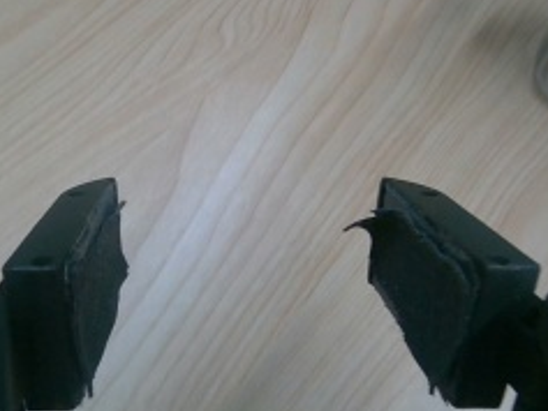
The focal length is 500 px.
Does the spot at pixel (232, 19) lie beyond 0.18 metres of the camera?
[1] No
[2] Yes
[2]
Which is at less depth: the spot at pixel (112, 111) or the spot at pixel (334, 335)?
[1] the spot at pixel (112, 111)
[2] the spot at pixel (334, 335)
[2]
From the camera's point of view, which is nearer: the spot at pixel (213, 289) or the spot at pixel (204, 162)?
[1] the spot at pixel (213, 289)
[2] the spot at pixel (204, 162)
[1]
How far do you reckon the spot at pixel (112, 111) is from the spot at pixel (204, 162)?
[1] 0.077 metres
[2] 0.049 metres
[2]
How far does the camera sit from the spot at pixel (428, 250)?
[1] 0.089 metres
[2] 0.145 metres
[1]
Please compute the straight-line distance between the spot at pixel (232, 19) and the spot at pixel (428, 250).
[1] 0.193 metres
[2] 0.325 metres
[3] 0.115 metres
[1]
